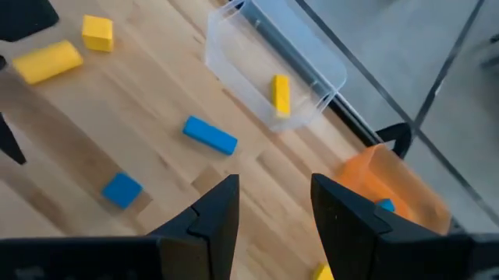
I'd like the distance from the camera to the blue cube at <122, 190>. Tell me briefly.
I'd say 0.280 m.

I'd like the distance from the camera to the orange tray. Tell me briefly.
I'd say 0.468 m.

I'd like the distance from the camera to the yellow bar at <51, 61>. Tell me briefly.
I'd say 0.291 m.

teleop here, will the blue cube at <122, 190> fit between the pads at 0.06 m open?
Yep

